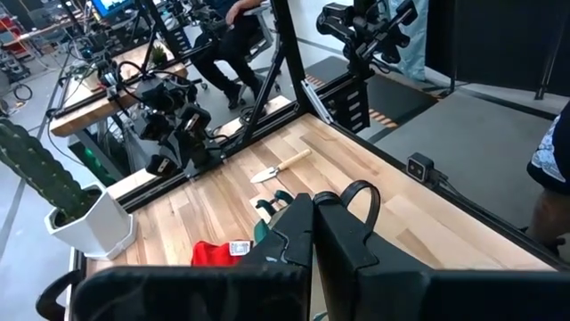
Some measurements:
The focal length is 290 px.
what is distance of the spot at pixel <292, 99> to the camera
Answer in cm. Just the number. 103.9
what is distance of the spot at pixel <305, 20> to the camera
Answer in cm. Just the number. 391.0
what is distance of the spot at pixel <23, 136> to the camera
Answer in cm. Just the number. 53.3
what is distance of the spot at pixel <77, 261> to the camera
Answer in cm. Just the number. 68.4
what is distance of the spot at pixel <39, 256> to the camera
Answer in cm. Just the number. 207.4
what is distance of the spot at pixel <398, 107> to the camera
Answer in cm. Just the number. 234.8
